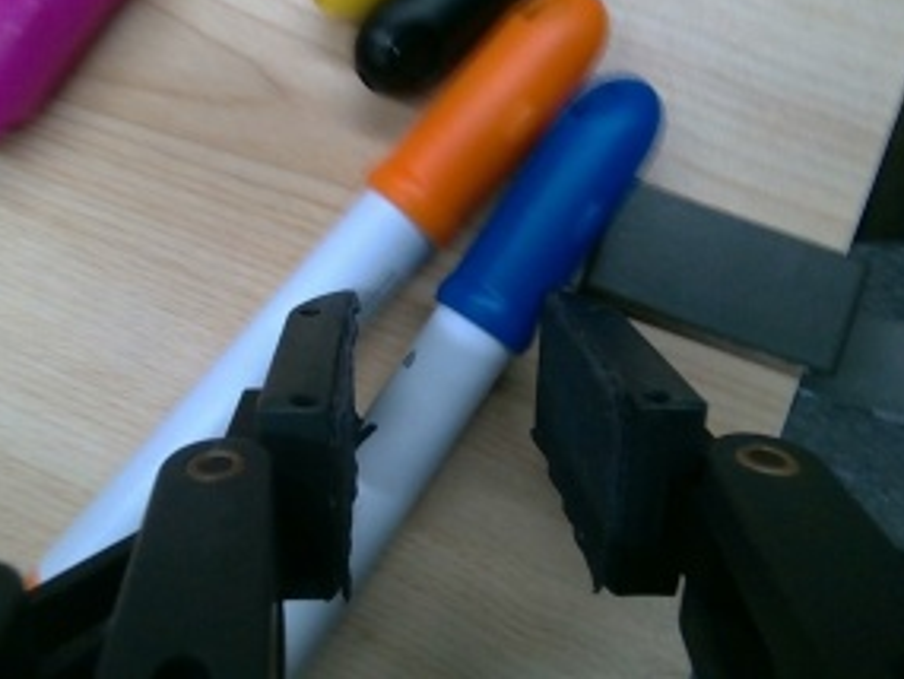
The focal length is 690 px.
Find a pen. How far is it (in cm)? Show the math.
Location: (537, 239)
Opposite edges: (439, 293), (523, 351)
Span in the image = sqrt((523 - 439)**2 + (351 - 293)**2) = 102 px
Actual span ~ 1.6 cm
Depth = focal length * actual span / span in the image = 690 * 1.6 / 102 = 10.8 cm
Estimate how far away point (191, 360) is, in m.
0.12
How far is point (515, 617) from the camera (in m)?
0.12
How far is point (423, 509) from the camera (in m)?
0.12
